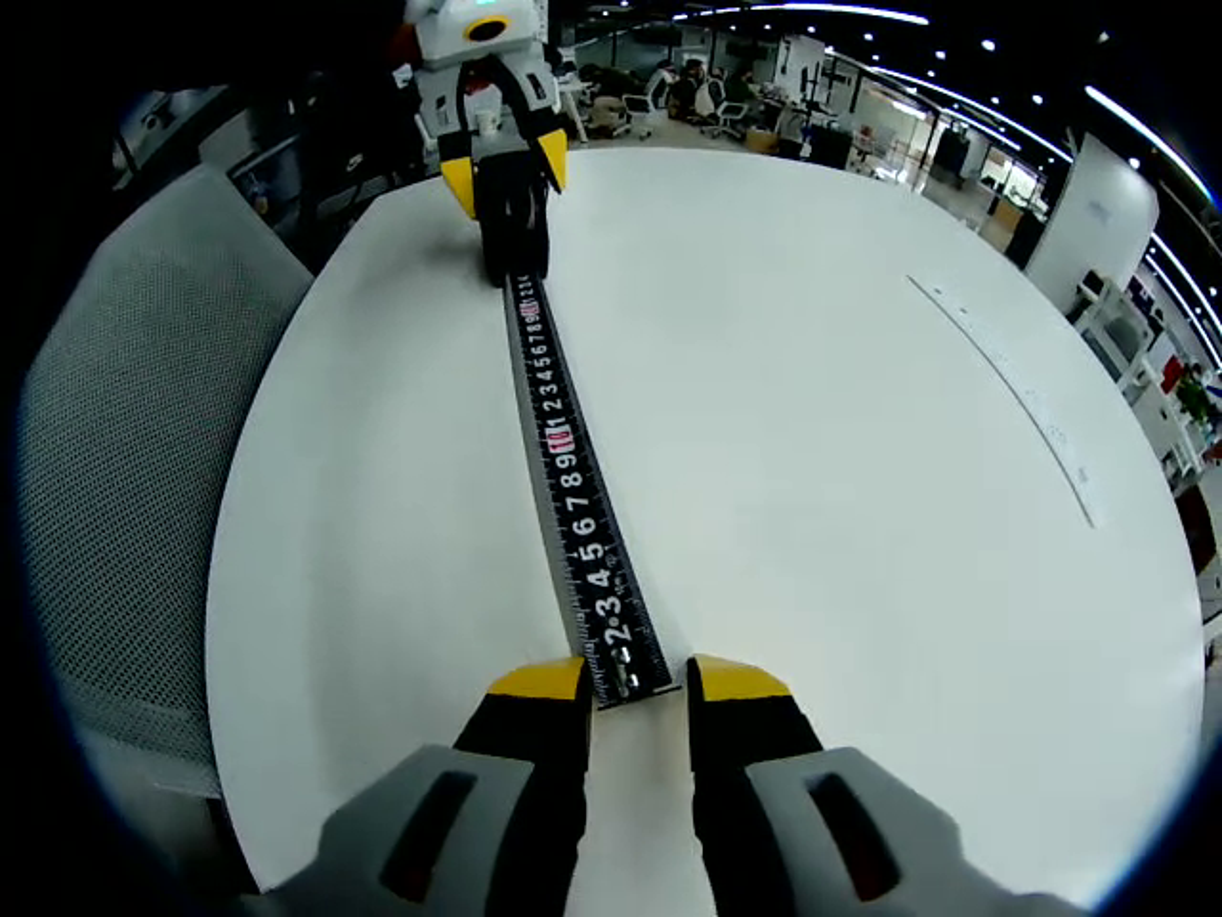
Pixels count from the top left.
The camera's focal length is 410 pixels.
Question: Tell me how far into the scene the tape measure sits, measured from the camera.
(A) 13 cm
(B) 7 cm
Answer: A

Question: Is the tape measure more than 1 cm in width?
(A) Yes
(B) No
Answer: A

